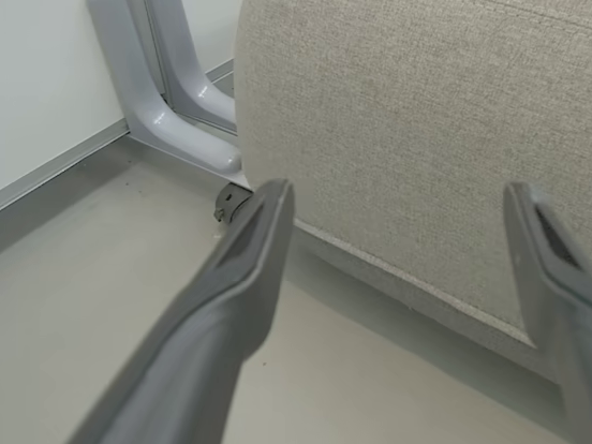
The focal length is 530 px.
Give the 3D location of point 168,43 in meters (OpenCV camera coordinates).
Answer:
(-0.139, -0.199, 0.598)

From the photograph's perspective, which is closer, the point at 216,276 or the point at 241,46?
the point at 216,276

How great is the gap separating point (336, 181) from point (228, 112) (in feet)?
0.946

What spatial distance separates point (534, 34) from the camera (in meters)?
0.251

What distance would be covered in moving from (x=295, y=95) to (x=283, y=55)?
28 mm

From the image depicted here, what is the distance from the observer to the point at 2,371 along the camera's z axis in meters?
0.487

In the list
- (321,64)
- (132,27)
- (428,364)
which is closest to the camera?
(321,64)

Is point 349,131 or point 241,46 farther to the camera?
point 241,46

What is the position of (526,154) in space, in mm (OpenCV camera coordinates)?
(122, -35, 265)

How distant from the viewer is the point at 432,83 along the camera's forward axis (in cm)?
28.5

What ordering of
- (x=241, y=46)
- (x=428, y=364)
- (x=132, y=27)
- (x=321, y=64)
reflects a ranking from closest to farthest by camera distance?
(x=321, y=64) → (x=241, y=46) → (x=428, y=364) → (x=132, y=27)

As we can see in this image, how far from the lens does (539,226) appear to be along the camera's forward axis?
0.093m

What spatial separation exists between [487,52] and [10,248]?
0.518m

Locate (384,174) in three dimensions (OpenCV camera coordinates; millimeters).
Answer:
(58, -31, 337)

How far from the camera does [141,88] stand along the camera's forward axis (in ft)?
1.952

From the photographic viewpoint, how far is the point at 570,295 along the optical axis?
78 mm

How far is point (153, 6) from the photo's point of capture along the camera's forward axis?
573mm

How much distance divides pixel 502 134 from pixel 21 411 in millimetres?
423

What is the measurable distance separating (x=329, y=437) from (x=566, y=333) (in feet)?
1.256

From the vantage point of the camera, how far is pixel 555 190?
26.4 cm

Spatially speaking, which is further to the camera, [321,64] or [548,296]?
[321,64]

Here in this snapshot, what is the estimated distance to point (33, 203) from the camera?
62.6 cm

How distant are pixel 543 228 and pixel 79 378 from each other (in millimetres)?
463
